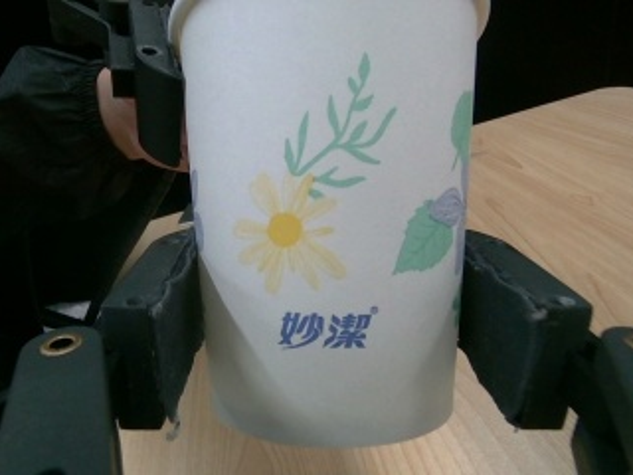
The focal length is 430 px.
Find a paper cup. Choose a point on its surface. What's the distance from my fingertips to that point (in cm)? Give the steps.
Where the fingertips would meet: pixel (323, 270), depth: about 11.2 cm
Paper cup: pixel (329, 82), depth: about 6.4 cm
Ahead = object depth - fingertip depth = 6.4 - 11.2 = -4.8 cm
Right of the fingertips: about -0.3 cm
Down from the fingertips: about -3.2 cm
Total distance = sqrt(ahead^2 + right^2 + down^2) = sqrt((-4.8)^2 + (-0.3)^2 + (-3.2)^2) = 5.8 cm
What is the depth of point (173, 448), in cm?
23.8
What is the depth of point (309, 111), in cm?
6.5
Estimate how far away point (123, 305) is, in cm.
6.4
